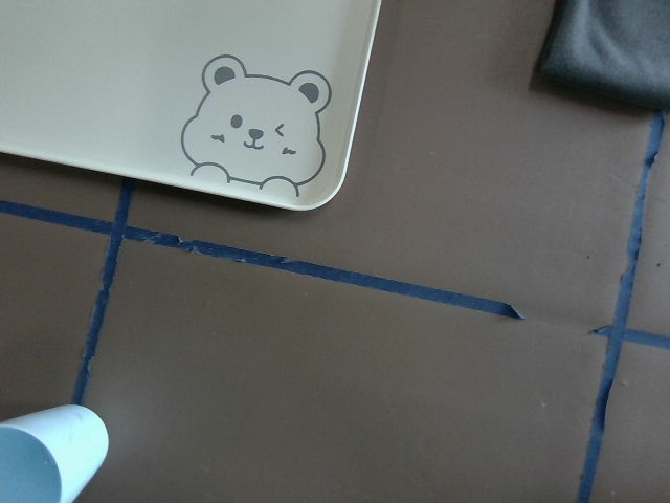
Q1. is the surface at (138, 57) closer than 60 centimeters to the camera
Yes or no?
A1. Yes

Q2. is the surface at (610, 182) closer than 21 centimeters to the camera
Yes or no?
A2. No

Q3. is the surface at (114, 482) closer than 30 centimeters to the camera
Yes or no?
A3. No

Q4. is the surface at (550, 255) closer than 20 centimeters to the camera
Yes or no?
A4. No

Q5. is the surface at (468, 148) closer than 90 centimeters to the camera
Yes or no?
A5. Yes

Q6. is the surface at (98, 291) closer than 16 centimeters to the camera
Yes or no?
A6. No

